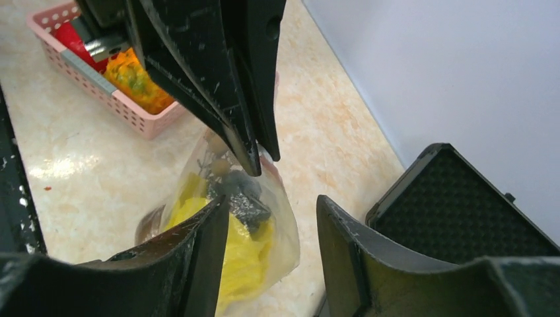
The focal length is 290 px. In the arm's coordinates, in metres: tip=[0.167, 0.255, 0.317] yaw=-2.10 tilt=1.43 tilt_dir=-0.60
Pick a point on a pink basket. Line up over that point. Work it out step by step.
Pink basket: pixel (119, 99)
Spot straight below the gripper: (172, 281)
Offset right in the picture ~ -0.119 m
Offset up in the picture ~ 0.204 m
Picture right, in the arm's axes = (cos(yaw), sin(yaw)) = (cos(-2.10), sin(-2.10)) = (-0.505, -0.863)
Picture up, in the arm's axes = (-sin(yaw), cos(yaw)) = (0.863, -0.505)
Move = offset right * picture right + offset up * picture up = -0.119 * (-0.505, -0.863) + 0.204 * (0.863, -0.505) = (0.236, 0.000) m
New position = tip + move = (0.167, 0.255) + (0.236, 0.000) = (0.403, 0.255) m
Length of the move = sqrt(0.236**2 + 0.000**2) = 0.236 m
Lined up to begin with (within 0.02 m)? 0.236 >= 0.02, so no
